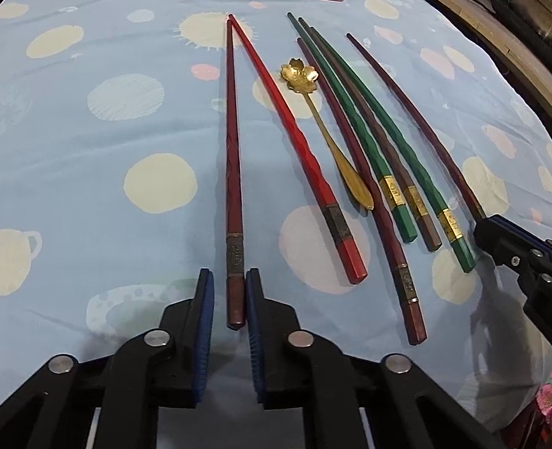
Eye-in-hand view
> Figure out whether the point at (166, 184) or the point at (444, 137) is nearer the camera.
the point at (166, 184)
> Guess how far the point at (324, 64) is from the lens.
0.222 metres
> What's the z-distance of the point at (416, 154) from the camera?
0.200 metres
> What distance is there between the point at (335, 120) and the point at (185, 332)?
0.164 metres
> please estimate depth for the point at (335, 120)
0.197 metres
> What's the depth to the point at (170, 350)?
0.071 metres
